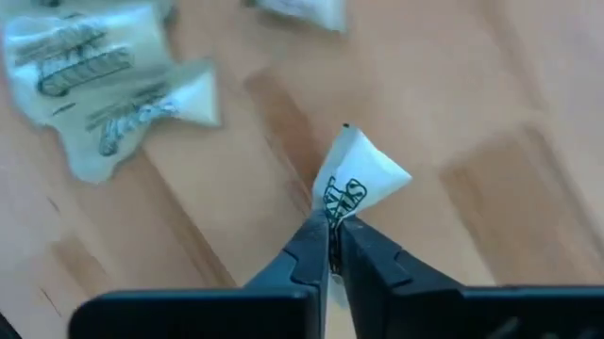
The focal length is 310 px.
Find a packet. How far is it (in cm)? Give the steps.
Position in the image: (101, 123)
Endpoints: (66, 151), (214, 80)
Apparent size = √((214 − 66)² + (151 − 80)²) = 164 px
Real size ≈ 5.7 cm
Depth = focal length × real size ÷ apparent size = 310 × 5.7 ÷ 164 = 10.8 cm
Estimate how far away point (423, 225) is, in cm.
11.1
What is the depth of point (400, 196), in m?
0.110
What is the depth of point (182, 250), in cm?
11.8
